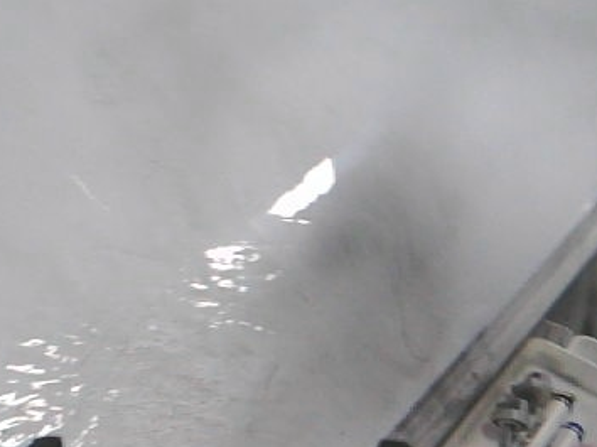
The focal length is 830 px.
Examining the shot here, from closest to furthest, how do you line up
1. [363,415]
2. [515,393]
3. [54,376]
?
[54,376]
[363,415]
[515,393]

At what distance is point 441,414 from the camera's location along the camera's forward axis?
1.265ft

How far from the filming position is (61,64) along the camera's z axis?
32.4 centimetres

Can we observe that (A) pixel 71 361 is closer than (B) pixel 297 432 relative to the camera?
Yes

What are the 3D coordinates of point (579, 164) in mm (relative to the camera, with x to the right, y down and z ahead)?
(166, -34, 518)

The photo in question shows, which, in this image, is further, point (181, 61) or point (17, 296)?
point (181, 61)

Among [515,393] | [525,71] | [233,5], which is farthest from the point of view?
[515,393]

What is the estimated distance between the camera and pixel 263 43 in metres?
0.392

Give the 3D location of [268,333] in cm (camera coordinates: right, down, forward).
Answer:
(-1.2, 4.6, 34.7)

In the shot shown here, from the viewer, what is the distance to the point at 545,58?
528 mm

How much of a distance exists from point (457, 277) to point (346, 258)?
0.071 metres

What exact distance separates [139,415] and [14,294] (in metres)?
0.064

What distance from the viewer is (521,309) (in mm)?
445

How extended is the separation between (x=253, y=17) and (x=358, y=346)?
0.523 feet

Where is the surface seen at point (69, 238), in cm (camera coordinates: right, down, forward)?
(-8.5, 0.6, 30.5)

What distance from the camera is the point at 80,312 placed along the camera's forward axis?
299 mm

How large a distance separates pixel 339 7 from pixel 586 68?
0.659ft

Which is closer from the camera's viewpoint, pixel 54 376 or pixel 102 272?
pixel 54 376

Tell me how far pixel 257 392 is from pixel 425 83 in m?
0.204

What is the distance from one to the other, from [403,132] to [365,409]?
14.6 cm

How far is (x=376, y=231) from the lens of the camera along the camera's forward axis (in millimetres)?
401

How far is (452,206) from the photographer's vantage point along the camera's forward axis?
439 mm

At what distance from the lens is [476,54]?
488 mm
